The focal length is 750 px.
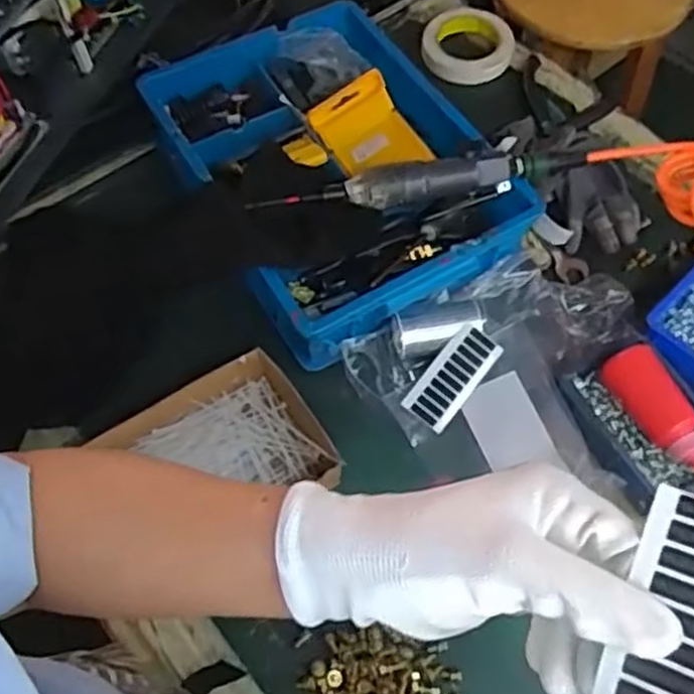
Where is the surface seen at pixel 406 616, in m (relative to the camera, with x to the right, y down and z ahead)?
(0.024, 0.107, 0.296)

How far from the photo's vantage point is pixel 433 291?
2.380ft

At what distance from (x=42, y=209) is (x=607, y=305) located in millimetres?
599

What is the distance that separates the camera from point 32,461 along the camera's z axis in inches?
14.83

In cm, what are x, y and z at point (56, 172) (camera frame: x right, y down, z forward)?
(-34.2, -20.5, 87.8)

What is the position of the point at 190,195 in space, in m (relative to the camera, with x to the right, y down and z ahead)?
(-0.156, -0.151, 0.749)

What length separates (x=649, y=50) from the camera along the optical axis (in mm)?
1167

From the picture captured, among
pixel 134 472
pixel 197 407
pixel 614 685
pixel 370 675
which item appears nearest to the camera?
pixel 614 685

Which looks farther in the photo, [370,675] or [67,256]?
[67,256]

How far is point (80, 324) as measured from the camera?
0.75m

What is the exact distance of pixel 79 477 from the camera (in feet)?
1.20

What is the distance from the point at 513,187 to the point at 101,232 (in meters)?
0.41

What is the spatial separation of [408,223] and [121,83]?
424mm

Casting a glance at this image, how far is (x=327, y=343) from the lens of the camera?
710 mm

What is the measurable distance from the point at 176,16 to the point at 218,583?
31.49 inches

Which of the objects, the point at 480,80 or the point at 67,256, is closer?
the point at 67,256

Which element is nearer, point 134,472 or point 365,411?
point 134,472

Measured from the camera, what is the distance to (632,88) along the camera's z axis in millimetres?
1206

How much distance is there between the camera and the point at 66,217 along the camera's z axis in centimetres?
78.7

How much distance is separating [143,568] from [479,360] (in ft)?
1.43

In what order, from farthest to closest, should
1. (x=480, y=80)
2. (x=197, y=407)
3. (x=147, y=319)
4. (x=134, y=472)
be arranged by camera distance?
(x=480, y=80) > (x=147, y=319) > (x=197, y=407) > (x=134, y=472)

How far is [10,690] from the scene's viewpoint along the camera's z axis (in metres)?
0.25

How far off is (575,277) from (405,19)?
45.9 cm
